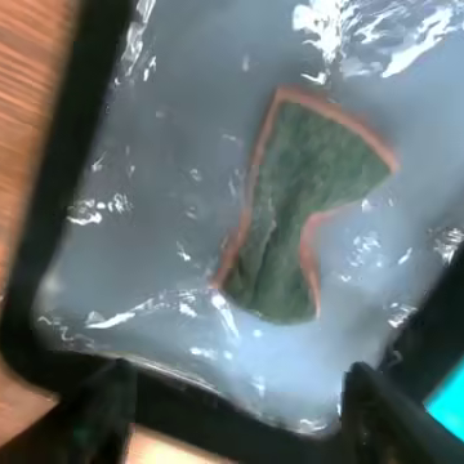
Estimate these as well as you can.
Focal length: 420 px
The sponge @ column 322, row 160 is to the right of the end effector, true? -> Yes
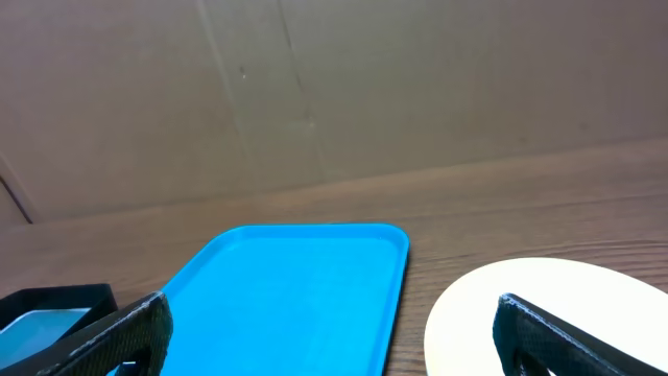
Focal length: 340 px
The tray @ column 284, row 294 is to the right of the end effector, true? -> No
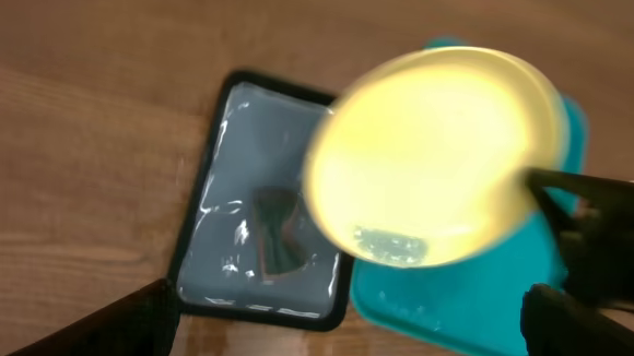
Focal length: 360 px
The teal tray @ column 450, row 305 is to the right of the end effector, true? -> Yes
